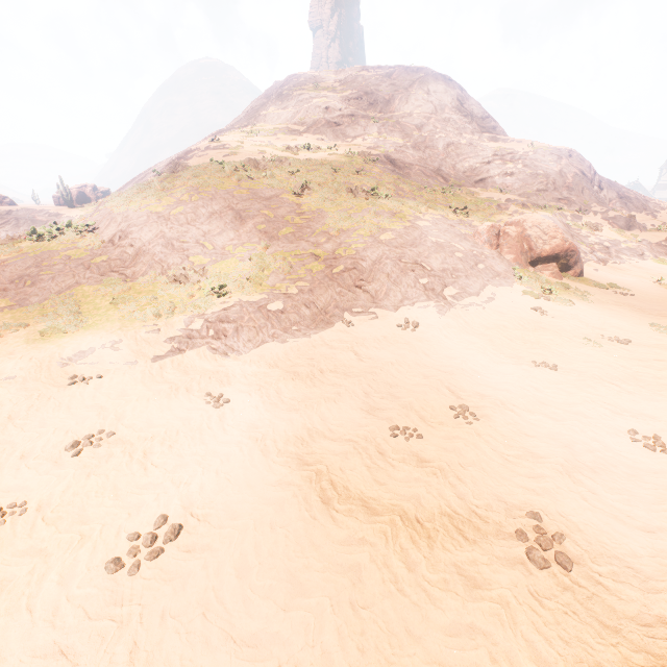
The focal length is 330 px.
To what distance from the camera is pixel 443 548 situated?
4.14 metres

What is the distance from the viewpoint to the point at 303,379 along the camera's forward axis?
8.12m

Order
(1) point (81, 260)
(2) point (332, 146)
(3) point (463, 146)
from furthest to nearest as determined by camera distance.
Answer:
(3) point (463, 146) → (2) point (332, 146) → (1) point (81, 260)

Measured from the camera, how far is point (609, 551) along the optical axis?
4086 millimetres

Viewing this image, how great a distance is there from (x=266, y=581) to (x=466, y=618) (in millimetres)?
2160

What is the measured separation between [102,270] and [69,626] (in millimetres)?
11084

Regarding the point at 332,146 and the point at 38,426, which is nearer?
the point at 38,426

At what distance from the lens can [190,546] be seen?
418 cm

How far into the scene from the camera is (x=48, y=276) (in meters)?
11.1

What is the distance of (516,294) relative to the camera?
13609 millimetres

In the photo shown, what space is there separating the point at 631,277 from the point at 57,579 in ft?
80.3

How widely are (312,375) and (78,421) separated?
479 cm

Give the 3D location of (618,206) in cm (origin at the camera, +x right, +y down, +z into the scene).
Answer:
(3202, -1423, 3747)

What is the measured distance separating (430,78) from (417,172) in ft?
82.4

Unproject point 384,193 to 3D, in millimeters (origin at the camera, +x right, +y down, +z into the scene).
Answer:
(2929, -8124, 19328)

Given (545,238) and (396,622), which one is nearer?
(396,622)

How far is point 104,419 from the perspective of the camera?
6.44 meters

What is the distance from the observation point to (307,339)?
10.2 m

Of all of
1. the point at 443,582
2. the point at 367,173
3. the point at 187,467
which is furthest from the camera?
the point at 367,173

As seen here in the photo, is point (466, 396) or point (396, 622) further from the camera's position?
point (466, 396)

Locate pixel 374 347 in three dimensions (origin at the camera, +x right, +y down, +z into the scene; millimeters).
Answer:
(1216, 416, 9852)

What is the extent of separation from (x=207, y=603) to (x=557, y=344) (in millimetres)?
10883

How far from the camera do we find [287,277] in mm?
11828
